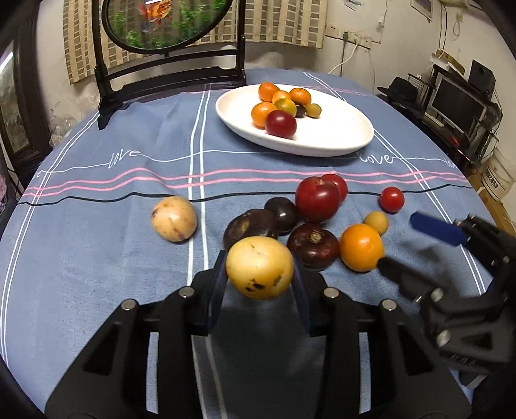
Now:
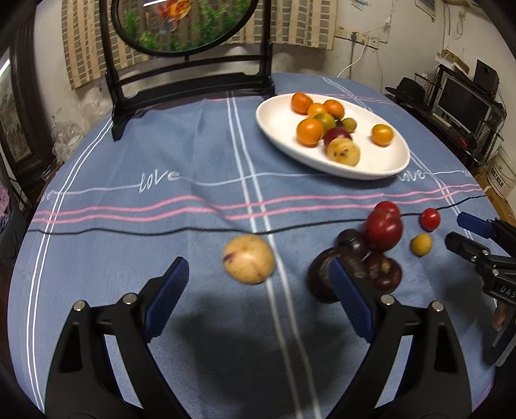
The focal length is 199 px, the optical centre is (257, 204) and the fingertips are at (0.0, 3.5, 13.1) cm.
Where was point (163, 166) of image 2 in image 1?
[128, 146]
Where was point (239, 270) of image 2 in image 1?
[159, 224]
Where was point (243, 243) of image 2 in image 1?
[166, 201]
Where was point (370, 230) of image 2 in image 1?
[299, 199]
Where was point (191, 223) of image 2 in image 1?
[137, 189]
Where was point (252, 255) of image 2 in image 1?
[170, 211]
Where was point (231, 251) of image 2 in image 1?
[156, 208]
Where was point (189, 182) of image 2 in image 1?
[145, 158]
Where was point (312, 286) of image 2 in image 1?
[226, 248]
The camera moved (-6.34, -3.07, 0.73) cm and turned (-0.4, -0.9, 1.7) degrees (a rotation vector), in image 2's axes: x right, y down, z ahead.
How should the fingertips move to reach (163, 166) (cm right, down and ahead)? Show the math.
In image 1: (128, 146)
Lens distortion: too large to triangulate
Depth ≈ 23.2 cm
Right of the camera ≈ -12.2 cm
Down from the camera ≈ -4.9 cm
Offset = (right, down, depth) - fingertips = (-12.2, -4.9, 23.2) - (0.0, 3.5, 13.1) = (-12.2, -8.4, 10.1) cm
If I closed now, would that point be between the fingertips? no
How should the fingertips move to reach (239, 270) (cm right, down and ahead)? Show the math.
In image 1: (159, 224)
Lens distortion: too large to triangulate
Depth ≈ 14.0 cm
Right of the camera ≈ -1.4 cm
Down from the camera ≈ 4.9 cm
Offset = (right, down, depth) - fingertips = (-1.4, 4.9, 14.0) - (0.0, 3.5, 13.1) = (-1.4, 1.4, 0.9) cm
If I closed now, would that point be between the fingertips? maybe
